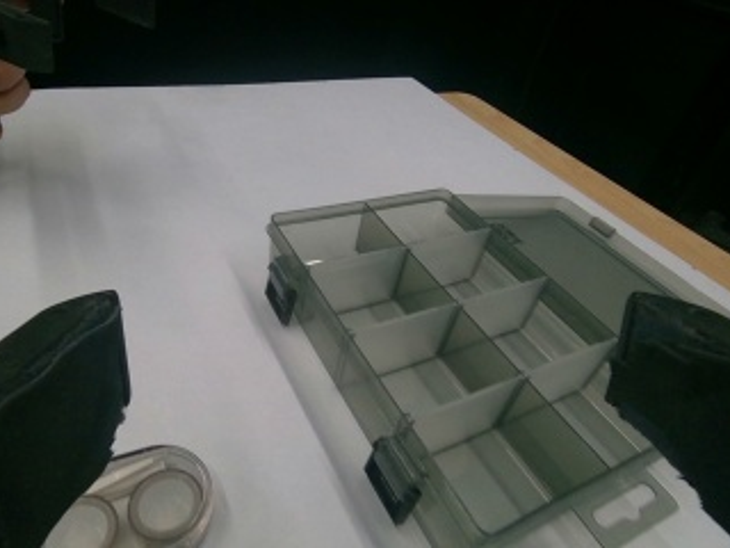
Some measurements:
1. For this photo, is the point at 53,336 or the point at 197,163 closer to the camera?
The point at 53,336
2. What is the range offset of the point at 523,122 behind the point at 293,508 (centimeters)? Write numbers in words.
One hundred twenty-seven centimetres
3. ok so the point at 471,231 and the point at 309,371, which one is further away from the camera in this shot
The point at 471,231
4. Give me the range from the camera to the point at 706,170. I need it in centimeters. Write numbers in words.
One hundred twenty-nine centimetres
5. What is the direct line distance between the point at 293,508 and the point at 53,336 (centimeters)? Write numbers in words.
Sixteen centimetres
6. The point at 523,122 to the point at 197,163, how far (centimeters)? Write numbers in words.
One hundred twenty-eight centimetres
